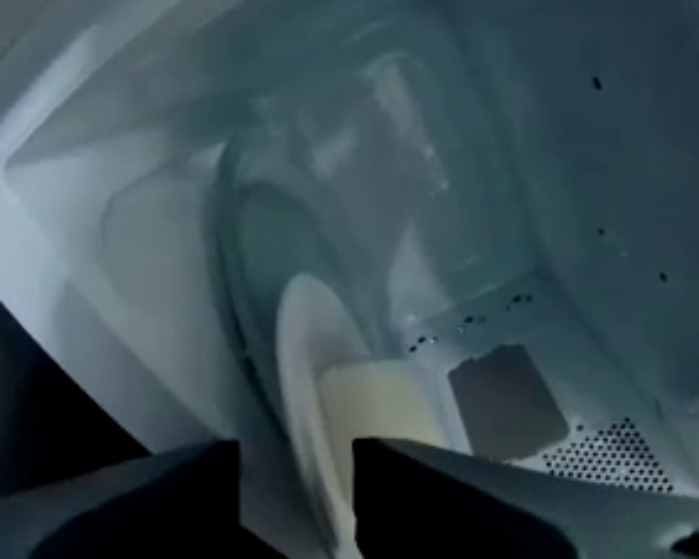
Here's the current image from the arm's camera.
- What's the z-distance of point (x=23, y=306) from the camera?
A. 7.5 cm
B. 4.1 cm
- A
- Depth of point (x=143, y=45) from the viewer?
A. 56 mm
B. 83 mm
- A
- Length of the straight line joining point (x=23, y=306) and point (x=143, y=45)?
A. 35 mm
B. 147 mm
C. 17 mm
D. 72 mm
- D
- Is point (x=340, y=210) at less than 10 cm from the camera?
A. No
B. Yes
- A
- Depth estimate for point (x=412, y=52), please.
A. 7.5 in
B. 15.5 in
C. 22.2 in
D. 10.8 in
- D
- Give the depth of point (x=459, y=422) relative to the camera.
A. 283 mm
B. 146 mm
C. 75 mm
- A
